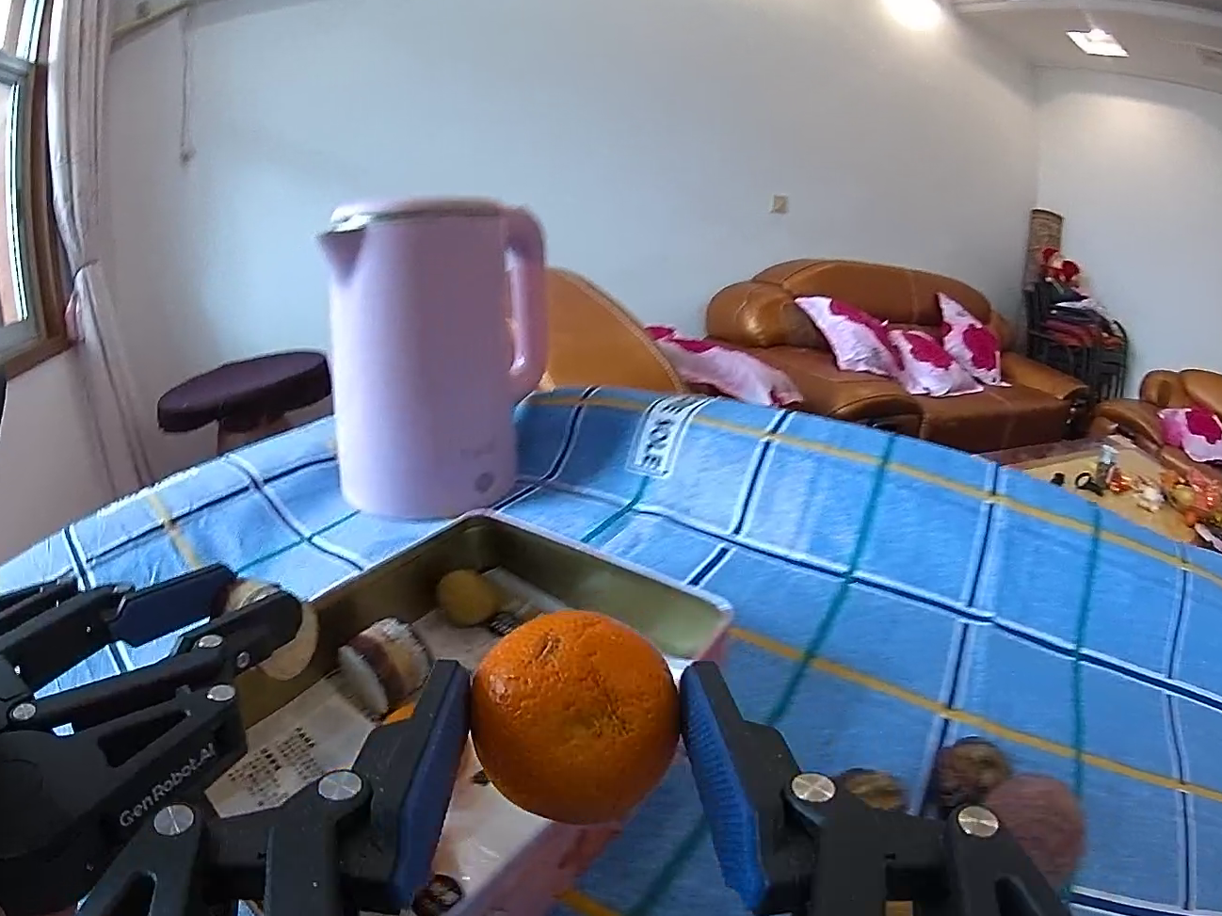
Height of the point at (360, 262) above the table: 17.3 centimeters
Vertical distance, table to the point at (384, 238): 18.6 centimeters
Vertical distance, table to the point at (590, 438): 2.4 centimeters
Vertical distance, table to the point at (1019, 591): 1.8 centimeters
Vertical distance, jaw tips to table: 9.1 centimeters
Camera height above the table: 18.7 centimeters
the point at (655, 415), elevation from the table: 4.9 centimeters
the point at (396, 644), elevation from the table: 3.1 centimeters
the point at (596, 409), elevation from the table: 4.3 centimeters
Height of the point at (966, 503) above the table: 4.7 centimeters
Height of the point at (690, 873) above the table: 0.0 centimeters
